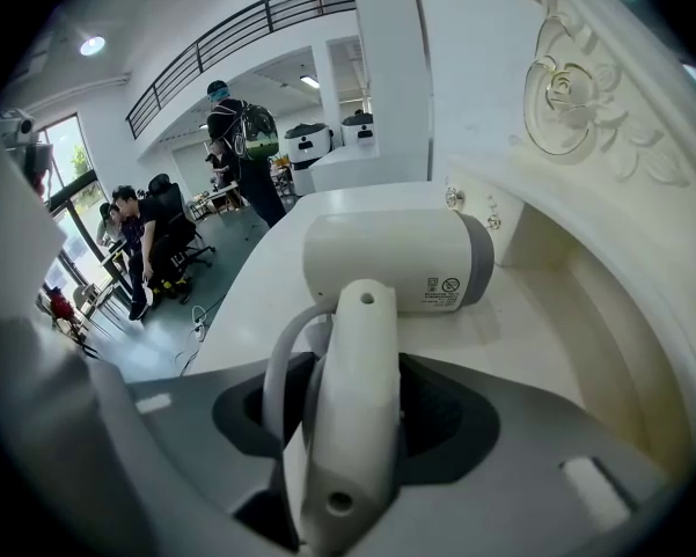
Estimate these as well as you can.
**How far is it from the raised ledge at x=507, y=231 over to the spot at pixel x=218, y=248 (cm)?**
290.7 cm

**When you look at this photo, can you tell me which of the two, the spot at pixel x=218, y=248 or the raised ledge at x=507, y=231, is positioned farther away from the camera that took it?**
the spot at pixel x=218, y=248

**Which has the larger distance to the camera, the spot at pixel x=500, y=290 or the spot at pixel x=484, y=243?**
the spot at pixel x=500, y=290

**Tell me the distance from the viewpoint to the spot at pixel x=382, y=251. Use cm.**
9.9 cm

